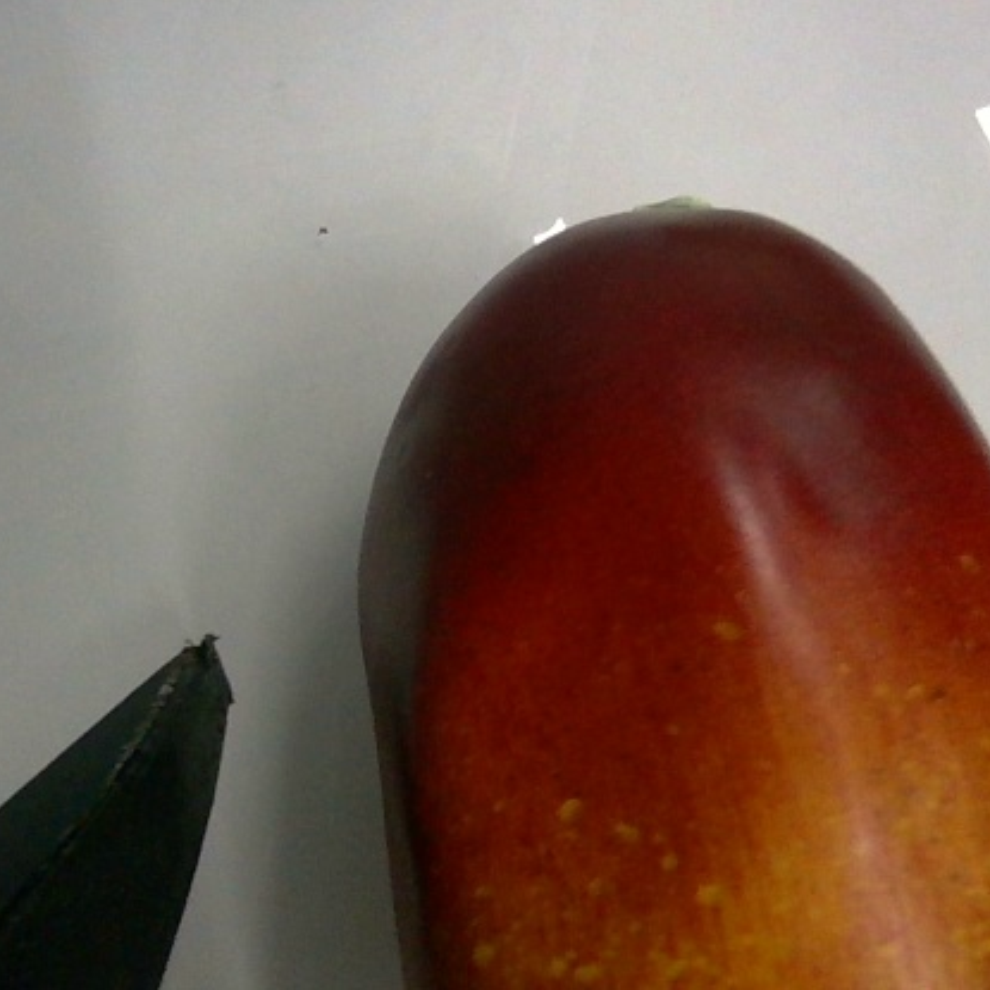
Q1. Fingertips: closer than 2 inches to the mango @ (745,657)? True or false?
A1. true

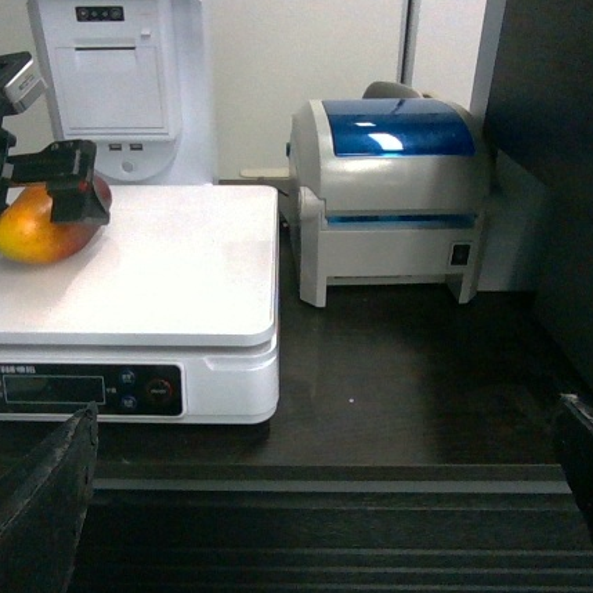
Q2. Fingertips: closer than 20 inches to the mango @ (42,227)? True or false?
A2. true

